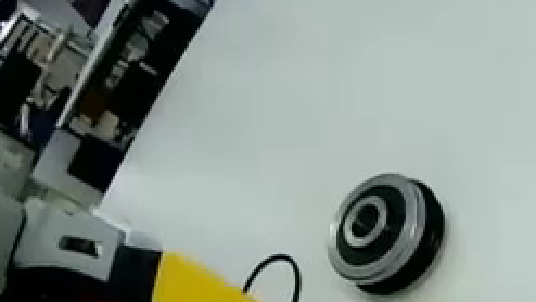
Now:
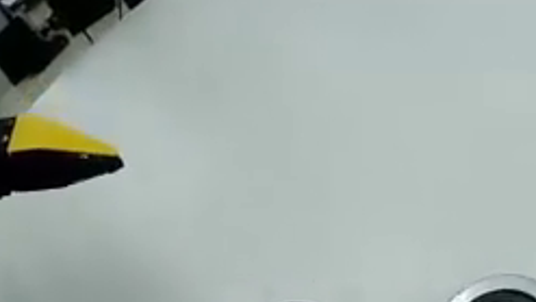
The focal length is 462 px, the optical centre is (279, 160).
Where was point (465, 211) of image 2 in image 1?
[369, 146]
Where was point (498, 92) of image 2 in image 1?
[390, 44]
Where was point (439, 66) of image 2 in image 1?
[351, 44]
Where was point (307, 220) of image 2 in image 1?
[274, 198]
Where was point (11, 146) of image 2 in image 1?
moved
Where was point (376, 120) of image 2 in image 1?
[313, 106]
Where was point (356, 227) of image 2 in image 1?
[303, 188]
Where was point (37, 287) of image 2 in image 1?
out of view
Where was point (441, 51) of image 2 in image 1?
[353, 31]
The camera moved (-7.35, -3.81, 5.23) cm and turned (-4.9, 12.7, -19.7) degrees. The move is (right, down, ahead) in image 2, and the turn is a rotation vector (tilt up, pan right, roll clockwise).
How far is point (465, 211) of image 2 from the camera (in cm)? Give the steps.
Match in image 1: (369, 146)
Lens distortion: too large to triangulate
Depth by eye ≈ 16.6 cm
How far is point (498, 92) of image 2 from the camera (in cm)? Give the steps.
Match in image 1: (390, 44)
Lens distortion: too large to triangulate
Depth by eye ≈ 19.8 cm
